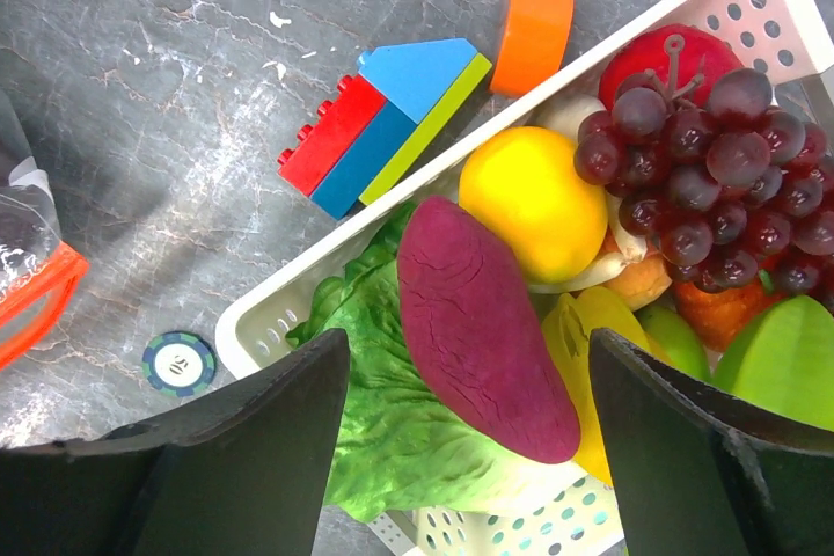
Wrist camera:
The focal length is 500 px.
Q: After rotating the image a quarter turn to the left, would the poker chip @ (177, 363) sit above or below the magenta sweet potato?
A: Below.
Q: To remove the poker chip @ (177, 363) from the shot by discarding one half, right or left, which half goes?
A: Left.
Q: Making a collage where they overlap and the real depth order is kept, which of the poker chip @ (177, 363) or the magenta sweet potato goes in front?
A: The magenta sweet potato.
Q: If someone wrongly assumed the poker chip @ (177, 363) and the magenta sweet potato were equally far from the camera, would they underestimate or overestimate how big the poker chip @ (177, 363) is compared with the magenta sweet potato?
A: Underestimate.
